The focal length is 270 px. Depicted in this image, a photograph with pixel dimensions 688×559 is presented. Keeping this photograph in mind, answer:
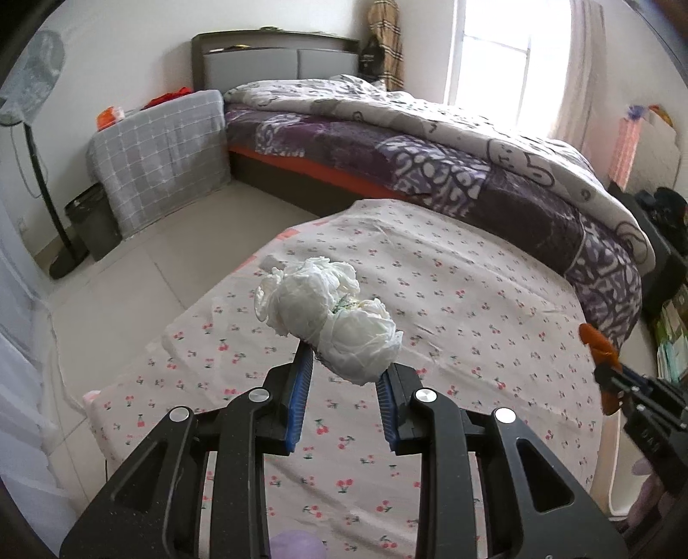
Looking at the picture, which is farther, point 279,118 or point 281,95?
point 281,95

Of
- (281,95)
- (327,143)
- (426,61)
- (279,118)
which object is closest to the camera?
(327,143)

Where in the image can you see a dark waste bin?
(92, 219)

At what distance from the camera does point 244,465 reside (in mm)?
47

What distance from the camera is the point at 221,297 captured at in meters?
0.353

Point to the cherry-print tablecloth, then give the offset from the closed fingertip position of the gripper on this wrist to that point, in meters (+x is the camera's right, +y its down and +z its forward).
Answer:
[452, 310], offset (0.154, 0.006, 0.226)

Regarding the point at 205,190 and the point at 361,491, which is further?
the point at 205,190

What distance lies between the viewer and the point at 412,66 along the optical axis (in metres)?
1.977

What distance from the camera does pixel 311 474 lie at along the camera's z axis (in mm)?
204

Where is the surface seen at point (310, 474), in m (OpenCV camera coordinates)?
(-0.032, 0.185, 0.204)

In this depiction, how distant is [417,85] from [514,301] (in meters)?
2.715

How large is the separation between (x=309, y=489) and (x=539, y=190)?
74.8 centimetres

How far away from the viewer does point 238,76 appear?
45.38 inches

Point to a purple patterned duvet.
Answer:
[459,173]

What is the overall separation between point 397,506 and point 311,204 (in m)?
0.961

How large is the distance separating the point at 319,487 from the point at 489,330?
0.297 metres

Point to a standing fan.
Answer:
(30, 94)

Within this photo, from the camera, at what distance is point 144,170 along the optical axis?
82.2cm

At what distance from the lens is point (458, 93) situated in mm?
1939

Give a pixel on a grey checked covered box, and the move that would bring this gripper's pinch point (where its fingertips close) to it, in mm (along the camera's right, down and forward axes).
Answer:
(158,150), offset (-799, -598, 701)

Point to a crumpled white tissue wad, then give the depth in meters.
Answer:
(326, 318), 0.098 meters

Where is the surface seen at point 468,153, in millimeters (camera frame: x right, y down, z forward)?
(350, -359, 626)

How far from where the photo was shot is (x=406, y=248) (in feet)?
1.447
